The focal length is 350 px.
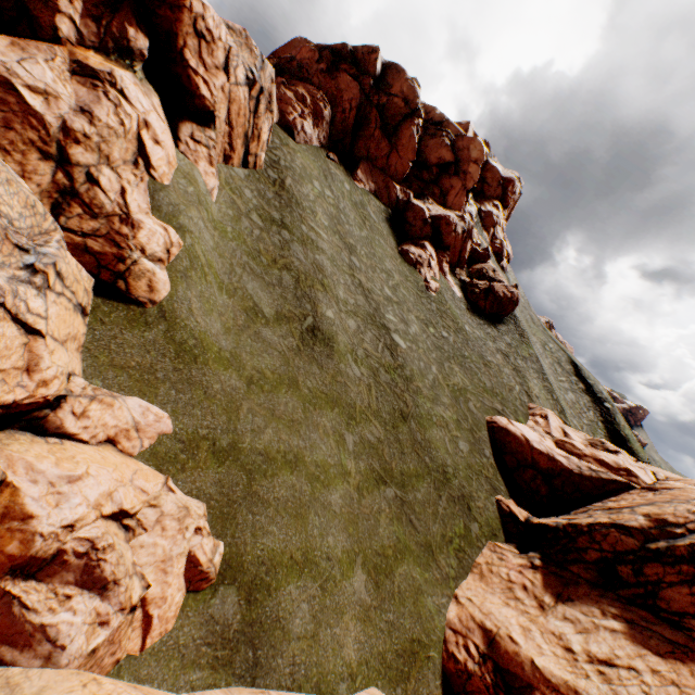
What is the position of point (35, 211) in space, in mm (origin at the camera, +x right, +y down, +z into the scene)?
(-7184, -3136, 7996)

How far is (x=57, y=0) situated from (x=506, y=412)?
1375 inches

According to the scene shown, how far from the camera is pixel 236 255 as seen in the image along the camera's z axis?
55.3 ft

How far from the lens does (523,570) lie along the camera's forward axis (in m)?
17.6

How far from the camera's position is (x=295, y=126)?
29.6 meters

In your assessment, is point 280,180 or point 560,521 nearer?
point 560,521

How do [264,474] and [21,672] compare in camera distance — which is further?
[264,474]

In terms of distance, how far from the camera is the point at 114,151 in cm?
1190

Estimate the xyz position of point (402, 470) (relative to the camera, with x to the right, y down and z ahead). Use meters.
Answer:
(3.00, 6.73, 18.98)

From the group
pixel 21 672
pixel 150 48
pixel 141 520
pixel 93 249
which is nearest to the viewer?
pixel 21 672

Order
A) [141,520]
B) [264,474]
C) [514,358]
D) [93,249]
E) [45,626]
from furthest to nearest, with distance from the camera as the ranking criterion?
1. [514,358]
2. [264,474]
3. [93,249]
4. [141,520]
5. [45,626]

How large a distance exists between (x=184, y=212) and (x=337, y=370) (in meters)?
10.4

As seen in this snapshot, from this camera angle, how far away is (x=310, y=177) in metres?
27.4

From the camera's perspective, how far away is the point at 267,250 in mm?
19094

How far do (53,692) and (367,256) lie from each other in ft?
90.2

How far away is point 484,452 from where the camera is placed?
25.0m

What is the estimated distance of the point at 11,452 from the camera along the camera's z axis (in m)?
7.12

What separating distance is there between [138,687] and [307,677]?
18.9 feet

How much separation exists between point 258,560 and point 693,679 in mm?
15559

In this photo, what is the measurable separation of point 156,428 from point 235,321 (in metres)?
5.78

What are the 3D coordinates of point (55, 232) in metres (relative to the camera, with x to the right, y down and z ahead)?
(-7.10, -2.79, 8.46)

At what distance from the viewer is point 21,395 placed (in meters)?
6.77

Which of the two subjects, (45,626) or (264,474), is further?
(264,474)
